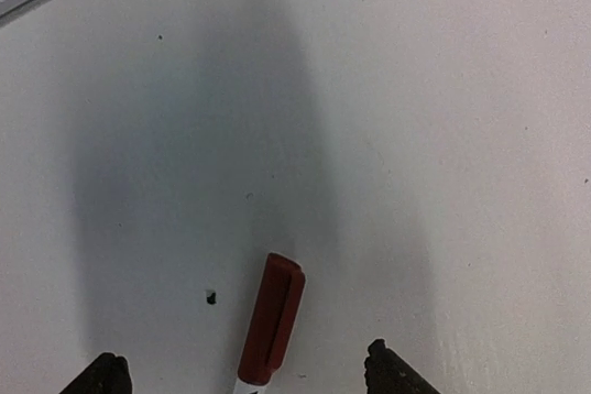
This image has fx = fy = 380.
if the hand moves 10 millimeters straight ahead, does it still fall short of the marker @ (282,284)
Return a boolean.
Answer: True
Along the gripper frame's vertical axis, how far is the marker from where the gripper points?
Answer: Go 9 millimeters up.
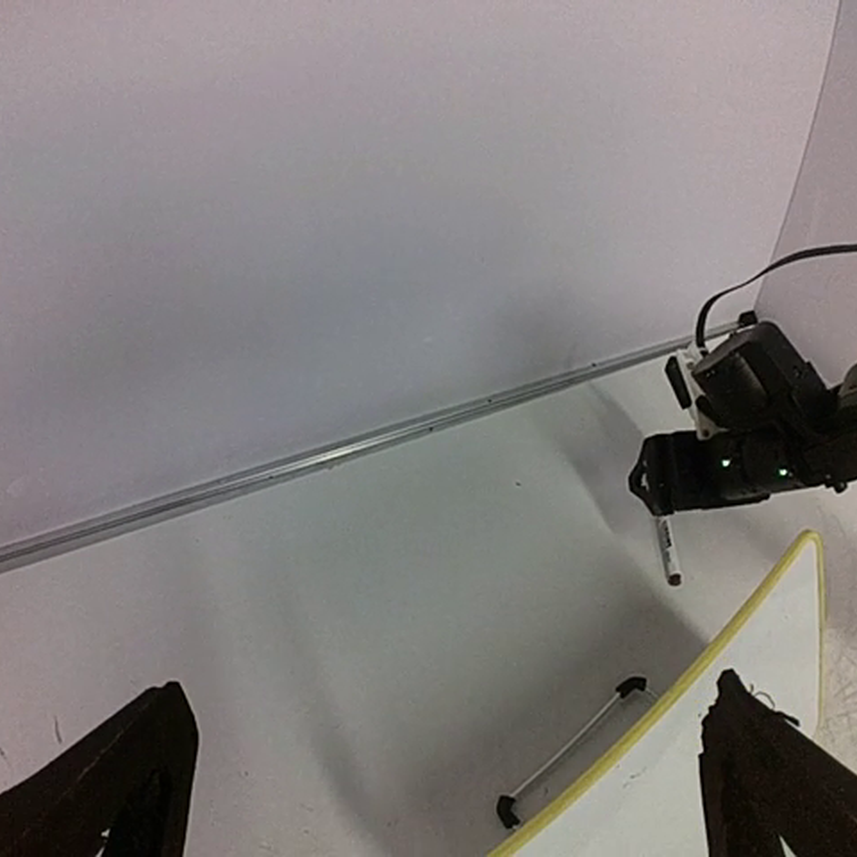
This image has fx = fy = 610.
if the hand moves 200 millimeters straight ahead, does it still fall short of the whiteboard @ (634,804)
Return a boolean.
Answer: False
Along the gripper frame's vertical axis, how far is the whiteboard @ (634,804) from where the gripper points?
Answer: Go 192 millimeters down.
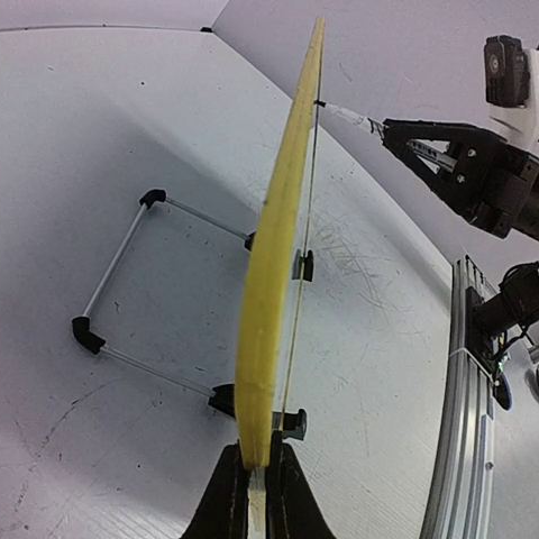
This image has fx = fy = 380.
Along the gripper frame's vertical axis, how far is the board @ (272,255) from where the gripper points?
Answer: Go 61 millimeters up.
